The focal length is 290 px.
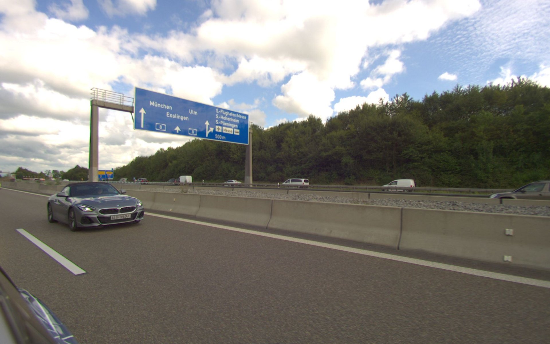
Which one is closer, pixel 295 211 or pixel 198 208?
pixel 295 211

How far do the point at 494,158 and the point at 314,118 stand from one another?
138 ft

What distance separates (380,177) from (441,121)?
1539 centimetres

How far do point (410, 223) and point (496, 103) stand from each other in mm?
54462

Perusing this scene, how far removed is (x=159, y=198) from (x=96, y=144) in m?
16.4

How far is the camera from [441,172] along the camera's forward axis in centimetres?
4322

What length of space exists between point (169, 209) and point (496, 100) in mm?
54105

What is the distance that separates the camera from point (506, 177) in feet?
123

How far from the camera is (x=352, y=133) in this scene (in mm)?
59322

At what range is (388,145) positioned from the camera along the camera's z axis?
48195 mm

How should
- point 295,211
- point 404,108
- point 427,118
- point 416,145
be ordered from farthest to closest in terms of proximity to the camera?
1. point 404,108
2. point 427,118
3. point 416,145
4. point 295,211

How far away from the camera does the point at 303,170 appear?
59746mm

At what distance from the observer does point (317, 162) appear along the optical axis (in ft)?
190

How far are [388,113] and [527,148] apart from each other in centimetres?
2480

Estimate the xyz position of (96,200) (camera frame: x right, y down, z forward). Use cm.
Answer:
(-627, 102, 1028)

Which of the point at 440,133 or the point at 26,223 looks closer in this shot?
the point at 26,223

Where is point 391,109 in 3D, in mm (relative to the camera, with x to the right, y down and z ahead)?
(25183, -12325, 59461)

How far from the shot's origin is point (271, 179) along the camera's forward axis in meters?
65.1

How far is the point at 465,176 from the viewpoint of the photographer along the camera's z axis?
136ft

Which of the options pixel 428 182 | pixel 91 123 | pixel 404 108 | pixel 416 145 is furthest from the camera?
pixel 404 108

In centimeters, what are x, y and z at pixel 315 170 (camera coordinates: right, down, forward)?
(917, -3, 5832)

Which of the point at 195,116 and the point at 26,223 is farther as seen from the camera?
the point at 195,116

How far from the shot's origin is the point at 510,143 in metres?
39.3
